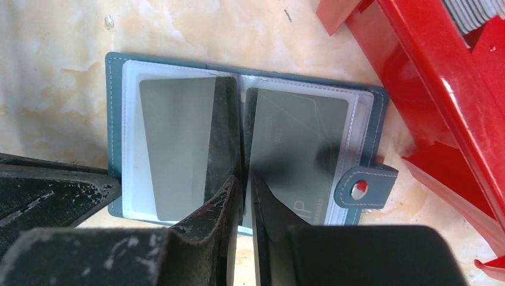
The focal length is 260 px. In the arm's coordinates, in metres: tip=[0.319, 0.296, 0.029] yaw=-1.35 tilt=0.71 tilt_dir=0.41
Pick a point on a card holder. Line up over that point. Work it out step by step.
Card holder: at (367, 121)
Where the gripper would land: (245, 180)
Offset right in the picture ≈ 0.064 m
Offset up in the picture ≈ 0.035 m
Picture right, in the arm's axes = (cos(yaw), sin(yaw)) = (cos(-1.35), sin(-1.35)) = (0.219, -0.976)
Picture up, in the arm's axes = (-sin(yaw), cos(yaw)) = (0.976, 0.219)
Move = offset right * picture right + offset up * picture up = 0.064 * (0.219, -0.976) + 0.035 * (0.976, 0.219) = (0.048, -0.055) m
Target = tip + move = (0.319, 0.296) + (0.048, -0.055) = (0.367, 0.241) m
Distance to move = sqrt(0.048^2 + (-0.055)^2) = 0.073 m
Lined up before moving (within 0.02 m)? 0.073 >= 0.02, so no
